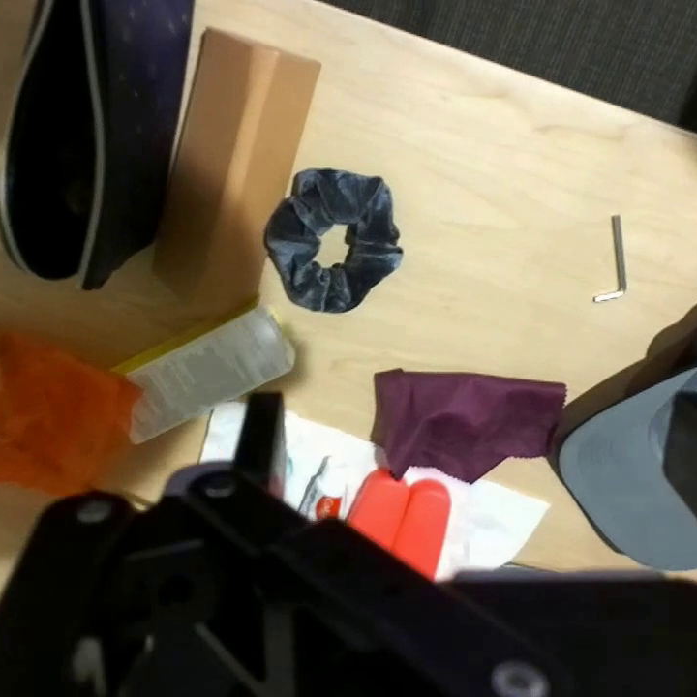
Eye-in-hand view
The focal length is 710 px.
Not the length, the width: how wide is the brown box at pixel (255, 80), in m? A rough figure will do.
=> I'd put it at 0.07 m.
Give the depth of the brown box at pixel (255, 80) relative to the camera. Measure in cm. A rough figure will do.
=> 39 cm.
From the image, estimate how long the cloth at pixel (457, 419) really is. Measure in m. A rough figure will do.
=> 0.13 m.
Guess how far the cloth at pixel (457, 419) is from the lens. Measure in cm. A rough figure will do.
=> 51 cm or so.
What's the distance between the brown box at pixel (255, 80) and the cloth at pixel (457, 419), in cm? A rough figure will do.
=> Estimated: 27 cm.
